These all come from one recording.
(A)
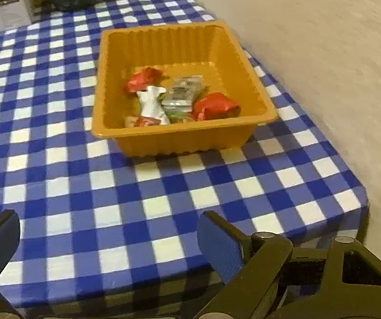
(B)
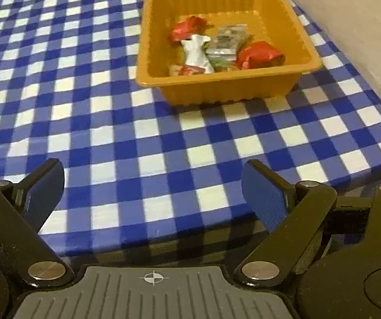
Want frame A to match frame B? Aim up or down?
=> Down
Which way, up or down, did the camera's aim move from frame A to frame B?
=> Down
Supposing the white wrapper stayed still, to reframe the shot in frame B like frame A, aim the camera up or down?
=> Up
